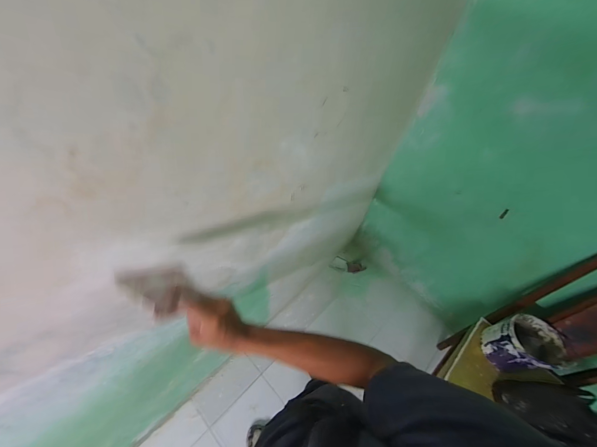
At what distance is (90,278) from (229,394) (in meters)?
1.074

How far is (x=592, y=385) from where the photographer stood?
102.9 centimetres

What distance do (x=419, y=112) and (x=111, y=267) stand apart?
109.3cm

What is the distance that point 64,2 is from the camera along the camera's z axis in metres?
0.216

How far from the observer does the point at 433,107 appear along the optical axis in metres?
0.927

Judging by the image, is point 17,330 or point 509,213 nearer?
point 17,330

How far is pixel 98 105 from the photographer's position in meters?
0.273

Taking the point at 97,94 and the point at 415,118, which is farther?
the point at 415,118

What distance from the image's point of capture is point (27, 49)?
8.50 inches

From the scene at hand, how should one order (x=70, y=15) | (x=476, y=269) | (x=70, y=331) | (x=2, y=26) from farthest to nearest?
(x=476, y=269)
(x=70, y=331)
(x=70, y=15)
(x=2, y=26)

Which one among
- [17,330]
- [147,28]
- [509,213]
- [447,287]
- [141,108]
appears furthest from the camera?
[447,287]

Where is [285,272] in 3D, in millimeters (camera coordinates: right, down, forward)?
(-53, 198, 1026)

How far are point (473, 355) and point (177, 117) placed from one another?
4.285 ft

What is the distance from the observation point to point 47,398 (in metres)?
0.494

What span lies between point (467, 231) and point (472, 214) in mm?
110

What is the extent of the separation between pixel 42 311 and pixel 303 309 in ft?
4.077

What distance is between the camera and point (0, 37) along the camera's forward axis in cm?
20.2

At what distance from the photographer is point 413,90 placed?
980 mm

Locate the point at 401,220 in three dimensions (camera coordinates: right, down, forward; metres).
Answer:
(0.583, -0.017, 1.435)

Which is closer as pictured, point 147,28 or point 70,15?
point 70,15

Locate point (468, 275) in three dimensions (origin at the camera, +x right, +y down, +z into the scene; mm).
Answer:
(861, 262, 1280)

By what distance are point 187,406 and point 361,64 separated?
147.5 cm

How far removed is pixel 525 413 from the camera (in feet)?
2.915
